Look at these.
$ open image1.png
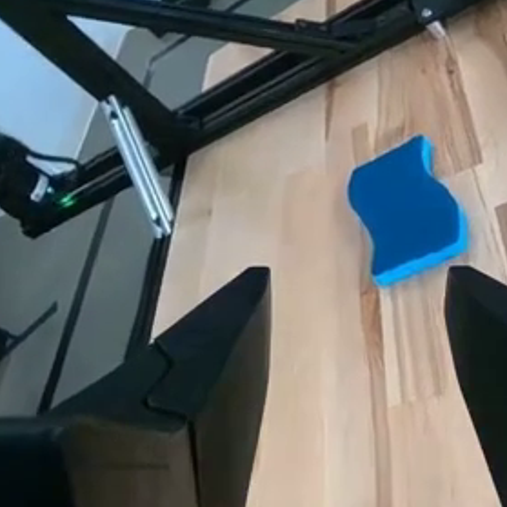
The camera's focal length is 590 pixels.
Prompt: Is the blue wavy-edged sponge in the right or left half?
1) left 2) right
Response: 2

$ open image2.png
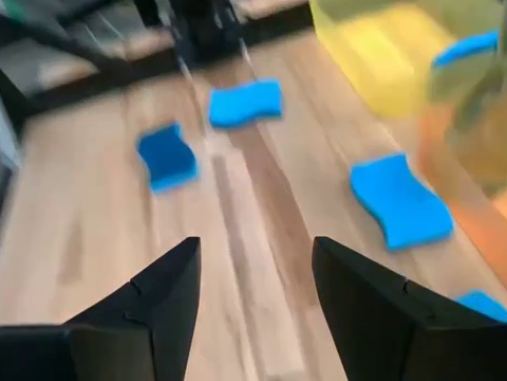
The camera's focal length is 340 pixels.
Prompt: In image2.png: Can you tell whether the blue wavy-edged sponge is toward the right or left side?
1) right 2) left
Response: 1

